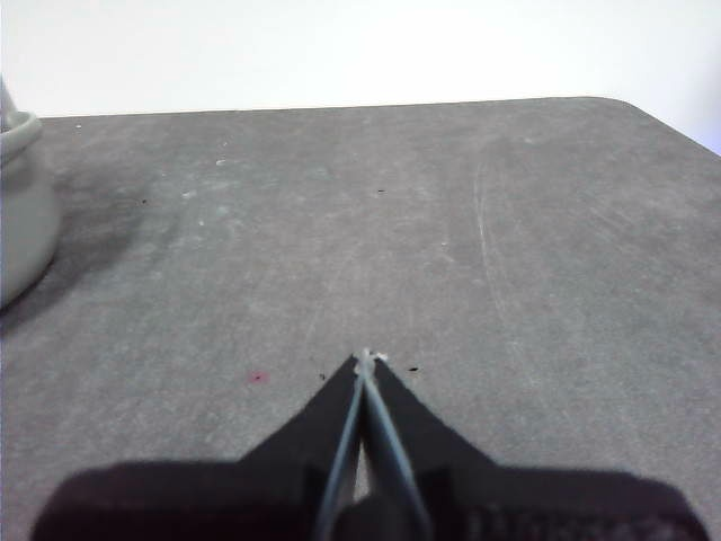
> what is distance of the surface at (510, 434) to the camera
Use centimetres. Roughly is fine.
26 cm
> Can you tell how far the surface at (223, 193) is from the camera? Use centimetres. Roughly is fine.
49 cm
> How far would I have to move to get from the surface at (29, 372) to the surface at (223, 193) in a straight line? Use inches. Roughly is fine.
10 in
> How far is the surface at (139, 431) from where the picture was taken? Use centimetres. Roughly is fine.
26 cm
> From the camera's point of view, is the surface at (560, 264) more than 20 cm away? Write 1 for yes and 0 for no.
1
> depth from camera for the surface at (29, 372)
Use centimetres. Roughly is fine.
30 cm
